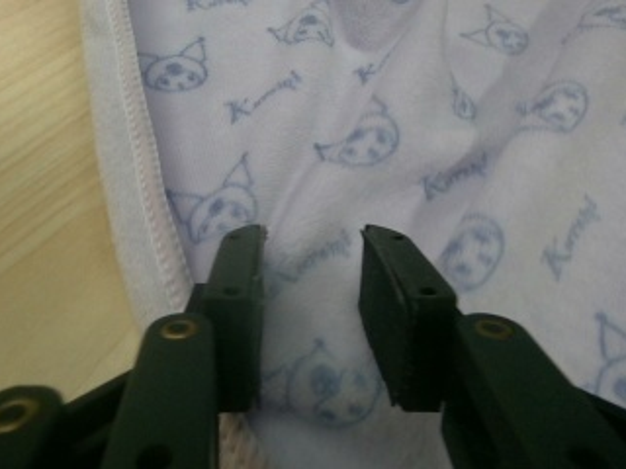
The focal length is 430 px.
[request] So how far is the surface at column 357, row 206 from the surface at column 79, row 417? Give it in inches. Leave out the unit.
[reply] 3.4
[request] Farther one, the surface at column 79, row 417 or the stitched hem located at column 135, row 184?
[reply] stitched hem located at column 135, row 184
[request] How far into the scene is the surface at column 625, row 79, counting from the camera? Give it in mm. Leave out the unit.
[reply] 176
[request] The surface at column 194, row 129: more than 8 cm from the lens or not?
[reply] Yep.
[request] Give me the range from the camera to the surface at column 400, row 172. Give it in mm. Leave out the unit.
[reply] 131
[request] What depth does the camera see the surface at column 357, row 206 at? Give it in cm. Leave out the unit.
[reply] 12.3
